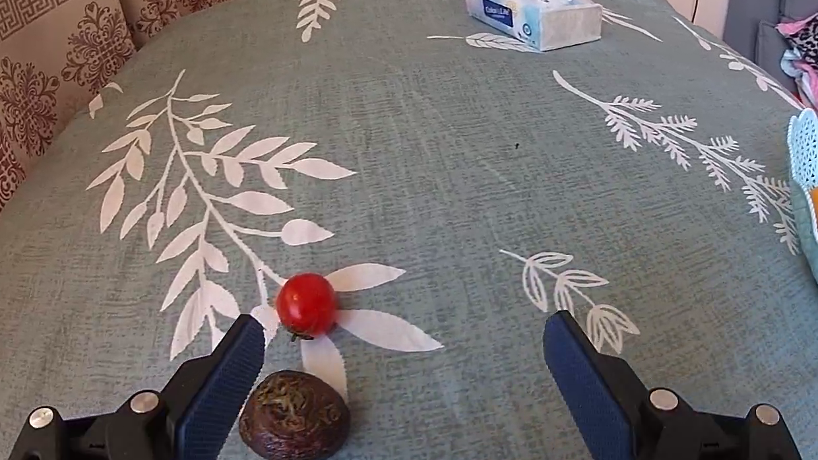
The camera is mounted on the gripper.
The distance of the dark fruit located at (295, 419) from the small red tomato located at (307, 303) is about 2 inches.
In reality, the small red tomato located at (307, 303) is 1 inch wide.
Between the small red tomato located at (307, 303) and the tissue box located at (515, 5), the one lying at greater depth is the tissue box.
